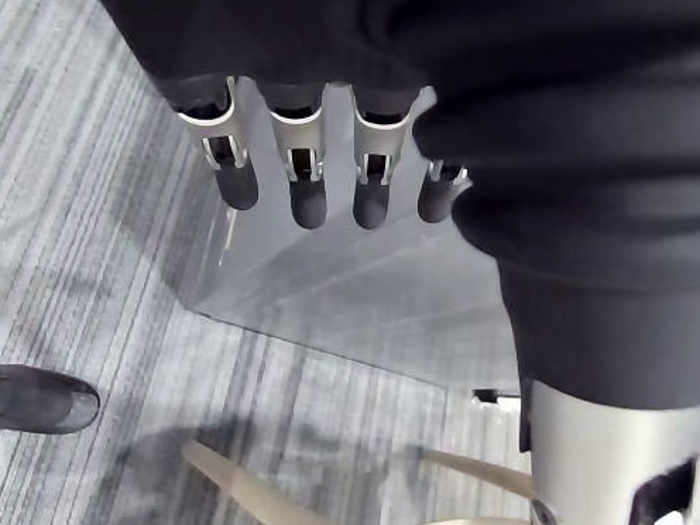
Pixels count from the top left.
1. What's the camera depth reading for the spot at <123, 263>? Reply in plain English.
Around 58.6 centimeters.
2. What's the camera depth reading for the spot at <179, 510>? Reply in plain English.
Around 55.3 centimeters.
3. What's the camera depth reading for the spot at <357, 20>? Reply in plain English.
Around 6.6 centimeters.
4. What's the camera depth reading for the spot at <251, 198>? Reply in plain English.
Around 18.2 centimeters.
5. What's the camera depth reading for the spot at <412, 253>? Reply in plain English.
Around 29.7 centimeters.
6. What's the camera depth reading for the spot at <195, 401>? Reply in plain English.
Around 58.9 centimeters.
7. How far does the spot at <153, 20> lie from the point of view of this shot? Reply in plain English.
Depth: 8.2 centimeters.
